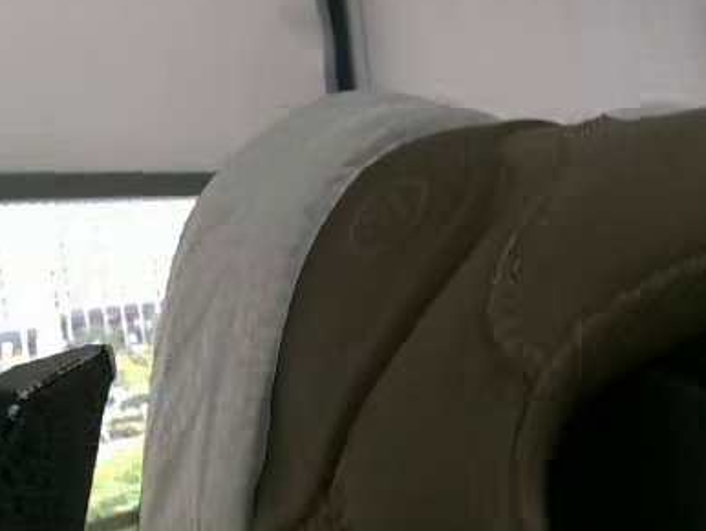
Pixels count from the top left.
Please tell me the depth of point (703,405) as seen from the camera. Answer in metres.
0.079 metres
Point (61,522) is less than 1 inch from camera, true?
No
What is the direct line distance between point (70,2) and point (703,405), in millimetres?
904 millimetres
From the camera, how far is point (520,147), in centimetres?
11.3 centimetres
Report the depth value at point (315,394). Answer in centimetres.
9.7 centimetres
